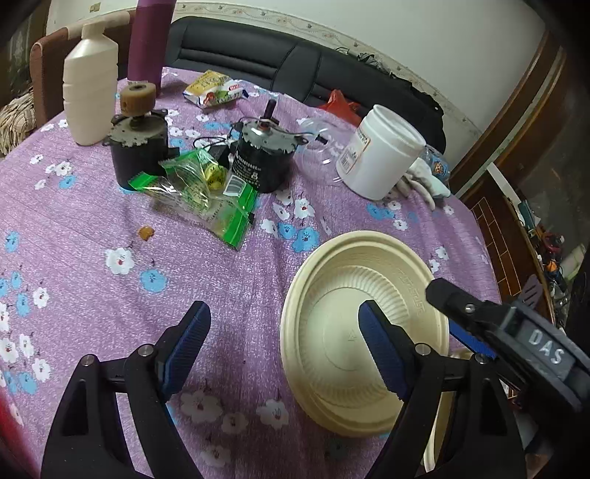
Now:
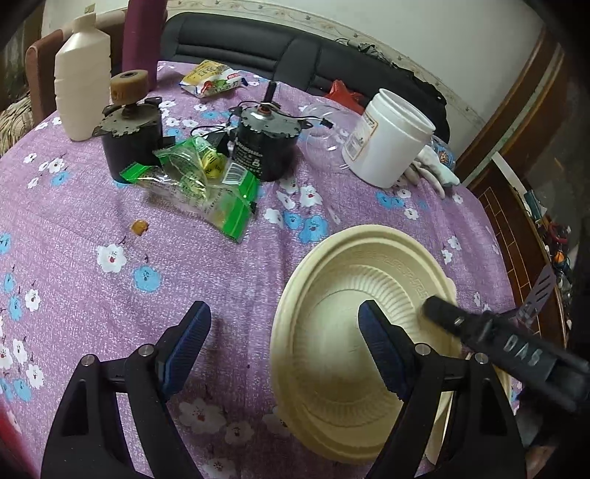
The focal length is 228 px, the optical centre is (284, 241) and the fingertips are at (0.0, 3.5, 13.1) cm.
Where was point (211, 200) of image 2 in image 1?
[213, 211]
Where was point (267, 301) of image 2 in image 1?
[262, 303]
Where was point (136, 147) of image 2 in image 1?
[143, 157]
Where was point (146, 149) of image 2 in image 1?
[153, 160]
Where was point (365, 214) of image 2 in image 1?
[355, 225]
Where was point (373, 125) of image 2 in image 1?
[366, 141]
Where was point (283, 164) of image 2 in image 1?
[280, 178]
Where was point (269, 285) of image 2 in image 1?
[264, 289]
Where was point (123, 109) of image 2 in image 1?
[131, 120]
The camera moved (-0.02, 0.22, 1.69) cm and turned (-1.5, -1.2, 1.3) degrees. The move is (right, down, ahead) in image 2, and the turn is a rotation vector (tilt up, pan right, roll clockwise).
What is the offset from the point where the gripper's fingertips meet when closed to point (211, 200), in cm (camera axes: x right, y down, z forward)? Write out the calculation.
Same point in image 1: (213, 211)
Lens distortion: small
Corrected for the turn = (213, 211) rotated by (1.5, 1.2, -1.3) degrees = (217, 207)
Parallax in y = 207 - 200 = 7 px, too small to triangulate
Depth by eye ≈ 16.8 cm
Right of the camera ≈ -5.6 cm
Down from the camera ≈ -3.2 cm
From the fingertips = (right, down, depth) - fingertips = (-5.6, -3.2, 16.8) - (0.0, 3.5, 13.1) = (-5.6, -6.7, 3.7) cm
Between the fingers? no
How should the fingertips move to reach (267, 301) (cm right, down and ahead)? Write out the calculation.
Same point in image 1: (262, 303)
Lens distortion: small
Corrected for the turn = (262, 303) rotated by (1.5, 1.2, -1.3) degrees = (268, 297)
Parallax in y = 297 - 301 = -4 px, too small to triangulate
Depth by eye ≈ 14.6 cm
Right of the camera = (x - centre x) * depth / focal length = (267 - 284) * 14.6 / 228 = -1.1 cm
Down from the camera = (y - centre y) * depth / focal length = (301 - 241) * 14.6 / 228 = 3.8 cm
From the fingertips = (right, down, depth) - fingertips = (-1.1, 3.8, 14.6) - (0.0, 3.5, 13.1) = (-1.1, 0.3, 1.5) cm
Between the fingers? maybe
